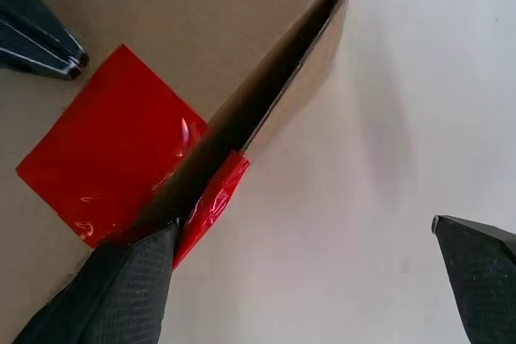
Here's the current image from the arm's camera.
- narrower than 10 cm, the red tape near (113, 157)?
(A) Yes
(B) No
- (A)
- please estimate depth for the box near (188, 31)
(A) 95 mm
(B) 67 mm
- (A)
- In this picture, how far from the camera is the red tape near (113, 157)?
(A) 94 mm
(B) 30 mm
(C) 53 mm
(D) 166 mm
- (A)
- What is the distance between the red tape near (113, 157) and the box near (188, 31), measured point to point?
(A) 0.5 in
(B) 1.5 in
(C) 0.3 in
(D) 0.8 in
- (B)
